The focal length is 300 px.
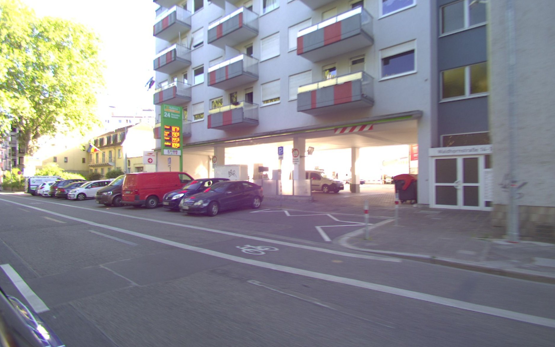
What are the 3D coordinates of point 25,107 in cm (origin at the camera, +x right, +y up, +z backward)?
(-3268, 831, -3768)

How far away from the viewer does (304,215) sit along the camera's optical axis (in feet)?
38.1

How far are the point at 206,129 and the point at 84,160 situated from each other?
56.2 meters

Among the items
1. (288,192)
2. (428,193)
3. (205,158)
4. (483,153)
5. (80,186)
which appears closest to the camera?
(483,153)

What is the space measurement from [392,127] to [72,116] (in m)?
45.6

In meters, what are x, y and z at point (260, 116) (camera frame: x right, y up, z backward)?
(-1.07, 3.47, -18.60)

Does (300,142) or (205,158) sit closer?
(300,142)

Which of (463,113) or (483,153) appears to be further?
(463,113)

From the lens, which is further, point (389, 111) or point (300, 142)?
point (300, 142)

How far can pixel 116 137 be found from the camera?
56940 mm

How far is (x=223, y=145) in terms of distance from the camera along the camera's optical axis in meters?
21.9

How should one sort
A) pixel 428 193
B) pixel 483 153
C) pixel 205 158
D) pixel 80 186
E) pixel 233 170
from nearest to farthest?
pixel 483 153 < pixel 428 193 < pixel 233 170 < pixel 80 186 < pixel 205 158

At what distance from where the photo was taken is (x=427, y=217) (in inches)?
398

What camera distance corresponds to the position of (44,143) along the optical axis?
53.2 m

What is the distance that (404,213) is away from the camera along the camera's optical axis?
11.2m

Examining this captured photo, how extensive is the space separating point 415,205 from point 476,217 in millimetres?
3609

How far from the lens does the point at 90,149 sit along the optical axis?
5400 centimetres

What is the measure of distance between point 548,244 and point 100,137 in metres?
71.8

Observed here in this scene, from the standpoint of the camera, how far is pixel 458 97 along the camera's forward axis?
12921 mm

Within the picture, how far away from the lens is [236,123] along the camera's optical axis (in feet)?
60.4

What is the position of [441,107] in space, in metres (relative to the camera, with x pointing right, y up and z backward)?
(7.21, 2.84, -13.27)

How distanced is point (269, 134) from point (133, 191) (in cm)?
795

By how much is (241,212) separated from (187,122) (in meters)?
13.2
